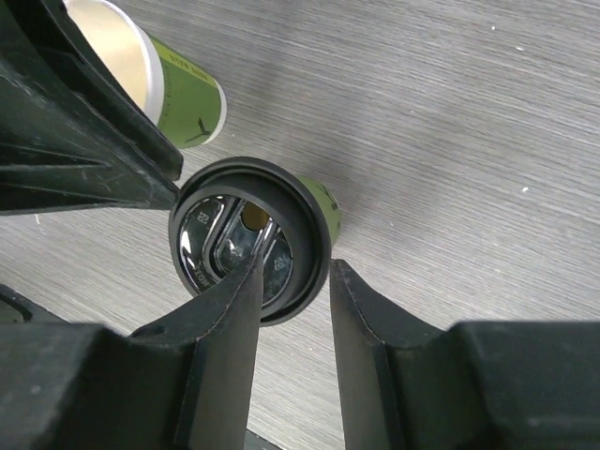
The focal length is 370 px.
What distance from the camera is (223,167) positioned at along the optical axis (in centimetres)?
17.9

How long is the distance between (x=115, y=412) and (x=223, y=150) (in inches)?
11.13

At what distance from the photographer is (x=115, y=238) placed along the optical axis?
35.4cm

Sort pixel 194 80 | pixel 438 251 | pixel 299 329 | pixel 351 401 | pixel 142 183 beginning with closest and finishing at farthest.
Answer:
pixel 351 401
pixel 142 183
pixel 194 80
pixel 438 251
pixel 299 329

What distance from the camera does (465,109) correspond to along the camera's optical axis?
249 millimetres

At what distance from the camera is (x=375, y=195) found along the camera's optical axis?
0.276 metres

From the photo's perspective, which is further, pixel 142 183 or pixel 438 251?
pixel 438 251

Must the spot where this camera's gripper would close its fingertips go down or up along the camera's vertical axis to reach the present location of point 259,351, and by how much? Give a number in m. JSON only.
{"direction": "down", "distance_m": 0.095}

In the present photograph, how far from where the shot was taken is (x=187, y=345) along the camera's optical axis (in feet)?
0.199

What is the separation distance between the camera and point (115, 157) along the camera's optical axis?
0.153 metres

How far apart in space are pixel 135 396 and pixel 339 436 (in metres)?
0.322

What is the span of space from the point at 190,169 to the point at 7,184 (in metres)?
0.173

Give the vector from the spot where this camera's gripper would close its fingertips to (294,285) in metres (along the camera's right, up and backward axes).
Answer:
(0.000, -0.010, -0.022)

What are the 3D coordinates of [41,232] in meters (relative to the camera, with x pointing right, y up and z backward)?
(-0.273, -0.009, -0.382)

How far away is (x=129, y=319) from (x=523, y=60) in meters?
0.396

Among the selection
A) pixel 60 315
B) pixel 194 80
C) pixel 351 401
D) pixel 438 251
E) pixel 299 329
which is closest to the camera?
pixel 351 401

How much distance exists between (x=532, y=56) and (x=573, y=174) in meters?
0.081

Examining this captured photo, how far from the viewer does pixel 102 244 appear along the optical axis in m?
0.360

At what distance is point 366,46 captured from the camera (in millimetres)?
261

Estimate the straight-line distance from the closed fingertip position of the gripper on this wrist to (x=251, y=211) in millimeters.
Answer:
41

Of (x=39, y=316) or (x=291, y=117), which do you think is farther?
(x=39, y=316)

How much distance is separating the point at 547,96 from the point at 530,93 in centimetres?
1.1

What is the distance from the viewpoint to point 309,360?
314mm

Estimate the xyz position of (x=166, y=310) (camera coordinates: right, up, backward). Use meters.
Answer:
(-0.129, -0.082, -0.350)

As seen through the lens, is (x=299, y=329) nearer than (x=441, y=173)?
No

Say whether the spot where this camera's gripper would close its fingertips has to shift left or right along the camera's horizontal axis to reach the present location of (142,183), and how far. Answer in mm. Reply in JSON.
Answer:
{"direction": "left", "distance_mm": 69}

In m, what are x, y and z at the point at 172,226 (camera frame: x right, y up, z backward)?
(-0.064, -0.001, -0.182)
